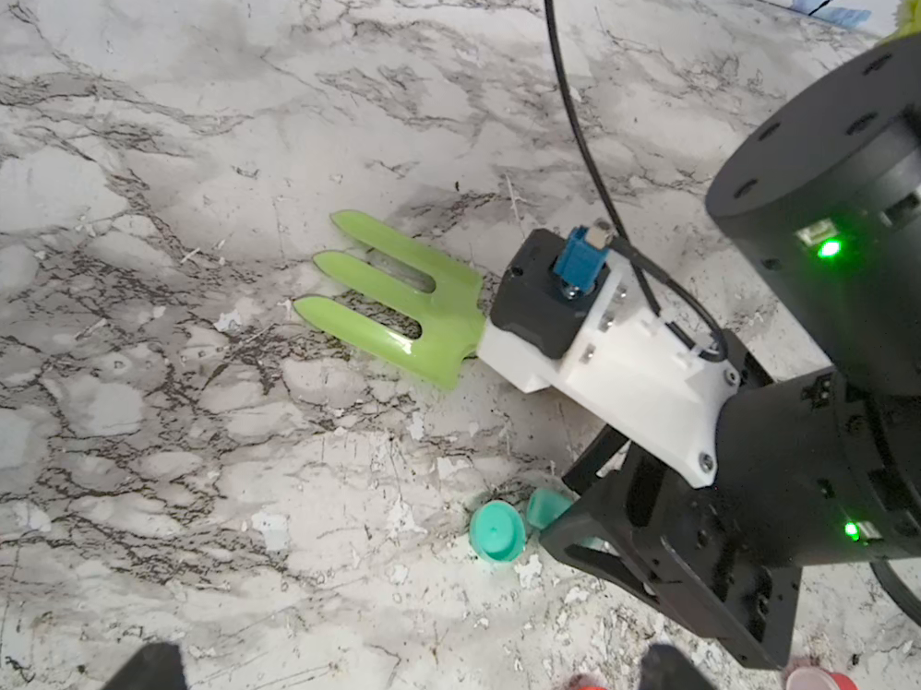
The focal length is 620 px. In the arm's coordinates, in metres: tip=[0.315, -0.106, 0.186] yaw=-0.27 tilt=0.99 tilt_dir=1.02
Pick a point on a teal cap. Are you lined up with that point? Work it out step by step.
Teal cap: at (496, 529)
Spot straight below the gripper: (230, 655)
Error right in the image ≈ 0.117 m
Error up in the image ≈ 0.049 m
Image right, in the arm's axes = (cos(yaw), sin(yaw)) = (cos(-0.27), sin(-0.27)) = (0.964, -0.267)
Image up, in the arm's axes = (-sin(yaw), cos(yaw)) = (0.267, 0.964)
Move = error right * image right + error up * image up = 0.117 * (0.964, -0.267) + 0.049 * (0.267, 0.964) = (0.126, 0.016) m
Target = tip + move = (0.315, -0.106) + (0.126, 0.016) = (0.441, -0.090) m
Distance to move = sqrt(0.126^2 + 0.016^2) = 0.127 m
Lined up (within 0.02 m)? 0.127 >= 0.02, so no
